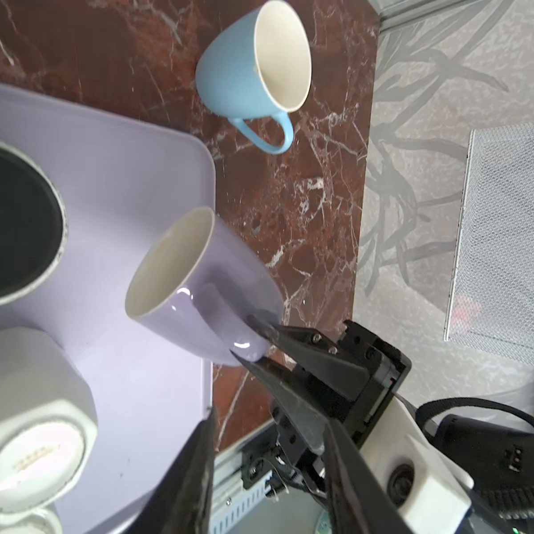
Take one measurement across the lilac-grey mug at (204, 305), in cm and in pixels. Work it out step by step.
True span ≈ 7.3 cm
Edges: (181, 346), (241, 240)
Apparent span = √((241 - 181)² + (346 - 240)²) = 122 px
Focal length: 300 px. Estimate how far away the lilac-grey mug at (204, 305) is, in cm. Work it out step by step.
Distance from the camera = focal length × true span / apparent span = 300 × 7.3 / 122 = 18.0 cm
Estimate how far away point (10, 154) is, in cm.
14.9
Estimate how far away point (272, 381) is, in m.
0.181
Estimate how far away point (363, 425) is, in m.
0.190
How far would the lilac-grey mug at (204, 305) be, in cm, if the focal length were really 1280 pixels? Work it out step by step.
Distance from the camera = focal length × true span / apparent span = 1280 × 7.3 / 122 = 76.6 cm
